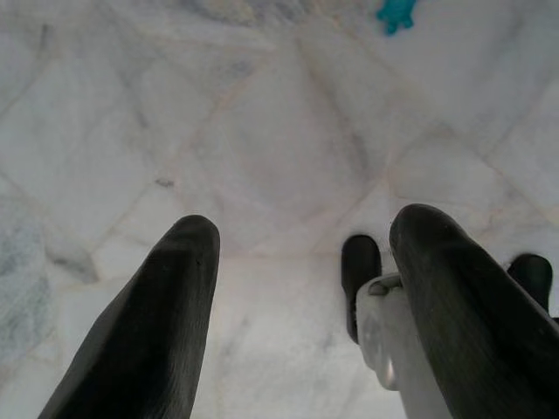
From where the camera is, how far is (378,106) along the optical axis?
630 mm

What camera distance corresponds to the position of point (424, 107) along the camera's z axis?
2.051 ft

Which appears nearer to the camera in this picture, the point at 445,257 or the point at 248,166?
the point at 445,257

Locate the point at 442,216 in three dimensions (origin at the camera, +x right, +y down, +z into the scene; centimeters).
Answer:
(4.6, 0.2, 10.2)

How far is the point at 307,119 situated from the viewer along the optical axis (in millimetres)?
639

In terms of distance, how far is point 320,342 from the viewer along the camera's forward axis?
644 mm

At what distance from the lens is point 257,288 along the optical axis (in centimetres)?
65.2

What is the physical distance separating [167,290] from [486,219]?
2.211 feet

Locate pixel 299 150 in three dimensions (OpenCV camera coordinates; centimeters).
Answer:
(2.9, -10.5, 64.1)

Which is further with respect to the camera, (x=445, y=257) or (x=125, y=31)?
(x=125, y=31)

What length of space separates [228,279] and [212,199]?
0.15 meters

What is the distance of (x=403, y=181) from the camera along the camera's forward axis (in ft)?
2.07

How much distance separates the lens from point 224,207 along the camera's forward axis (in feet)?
2.15

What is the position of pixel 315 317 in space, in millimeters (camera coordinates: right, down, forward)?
(59, 196, 644)

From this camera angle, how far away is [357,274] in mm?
602

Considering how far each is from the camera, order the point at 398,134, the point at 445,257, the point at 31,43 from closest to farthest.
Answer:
the point at 445,257, the point at 398,134, the point at 31,43

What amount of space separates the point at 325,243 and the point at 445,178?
241 millimetres

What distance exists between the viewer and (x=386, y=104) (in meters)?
0.63

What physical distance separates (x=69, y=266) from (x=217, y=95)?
1.422 feet

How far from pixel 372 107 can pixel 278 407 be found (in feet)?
1.87

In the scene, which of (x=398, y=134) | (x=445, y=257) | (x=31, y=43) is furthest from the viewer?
(x=31, y=43)

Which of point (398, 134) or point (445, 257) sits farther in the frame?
point (398, 134)

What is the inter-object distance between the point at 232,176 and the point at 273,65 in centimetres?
21.5
